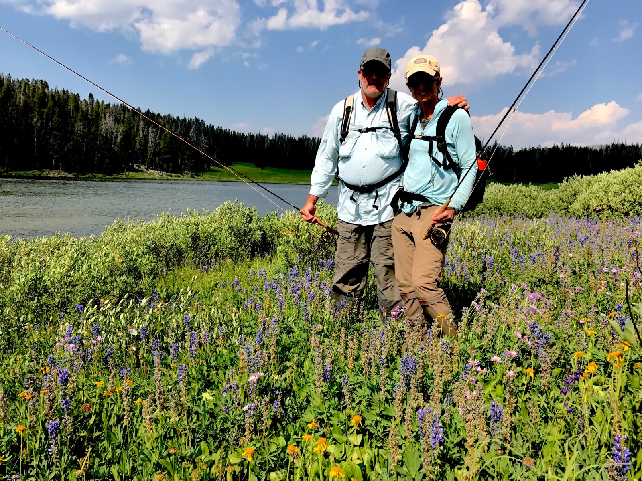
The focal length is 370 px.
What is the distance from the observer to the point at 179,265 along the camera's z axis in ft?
31.6

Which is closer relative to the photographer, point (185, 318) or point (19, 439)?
point (19, 439)

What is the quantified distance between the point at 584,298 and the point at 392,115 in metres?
3.43

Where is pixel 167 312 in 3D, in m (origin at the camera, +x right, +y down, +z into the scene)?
(-2.02, 0.95, 4.91)

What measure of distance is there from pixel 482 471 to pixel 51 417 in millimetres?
2824

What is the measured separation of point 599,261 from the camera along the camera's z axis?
232 inches

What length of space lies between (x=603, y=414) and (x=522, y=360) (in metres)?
0.90

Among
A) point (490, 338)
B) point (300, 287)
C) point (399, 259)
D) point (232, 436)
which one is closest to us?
point (232, 436)

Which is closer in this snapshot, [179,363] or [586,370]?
[586,370]

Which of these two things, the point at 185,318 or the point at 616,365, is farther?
the point at 185,318

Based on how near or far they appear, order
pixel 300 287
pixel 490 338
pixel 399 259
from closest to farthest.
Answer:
pixel 490 338, pixel 399 259, pixel 300 287

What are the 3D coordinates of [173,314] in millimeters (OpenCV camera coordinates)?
(-1887, 950, 4785)

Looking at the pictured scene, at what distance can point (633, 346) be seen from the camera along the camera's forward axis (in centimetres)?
248

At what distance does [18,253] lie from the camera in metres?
9.25

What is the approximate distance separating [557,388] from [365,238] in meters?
2.47

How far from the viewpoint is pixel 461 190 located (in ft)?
11.6

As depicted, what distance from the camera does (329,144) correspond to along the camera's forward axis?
15.1ft

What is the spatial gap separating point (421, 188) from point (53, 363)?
390cm

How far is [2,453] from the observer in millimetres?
2469

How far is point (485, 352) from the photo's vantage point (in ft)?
11.5

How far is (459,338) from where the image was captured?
358 cm

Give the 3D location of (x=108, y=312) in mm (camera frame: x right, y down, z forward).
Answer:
(-2903, 977, 5086)

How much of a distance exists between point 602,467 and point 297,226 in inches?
332
